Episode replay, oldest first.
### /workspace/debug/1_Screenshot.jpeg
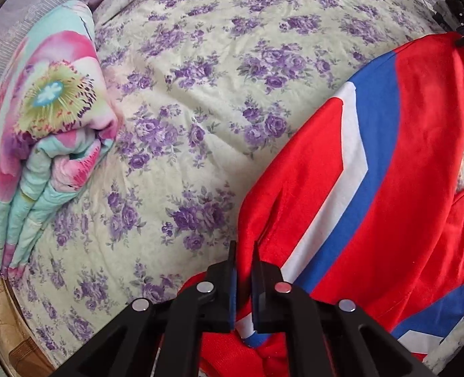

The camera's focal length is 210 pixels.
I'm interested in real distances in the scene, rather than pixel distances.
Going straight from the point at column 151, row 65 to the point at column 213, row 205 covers 19 cm.
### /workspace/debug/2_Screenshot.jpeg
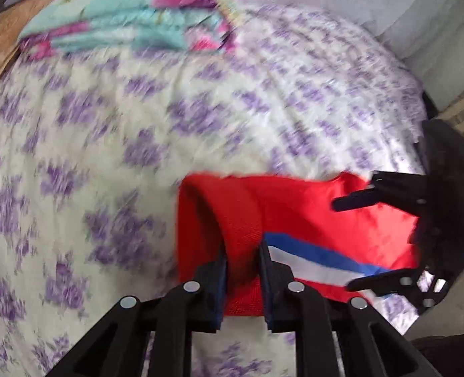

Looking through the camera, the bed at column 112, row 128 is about 19 cm away.
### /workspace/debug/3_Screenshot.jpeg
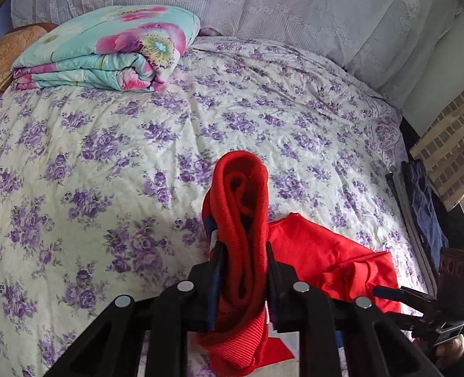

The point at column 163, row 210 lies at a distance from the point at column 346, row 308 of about 22 cm.
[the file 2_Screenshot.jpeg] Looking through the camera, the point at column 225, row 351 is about 14 cm away.
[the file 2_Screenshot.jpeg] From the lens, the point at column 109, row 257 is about 14 cm away.
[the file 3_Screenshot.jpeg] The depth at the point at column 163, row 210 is 24 cm.
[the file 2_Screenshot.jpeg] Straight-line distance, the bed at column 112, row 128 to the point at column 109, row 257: 13 cm.
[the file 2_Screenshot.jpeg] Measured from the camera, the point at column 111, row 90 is 20 cm away.
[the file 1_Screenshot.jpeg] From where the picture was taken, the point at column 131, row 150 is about 18 cm away.
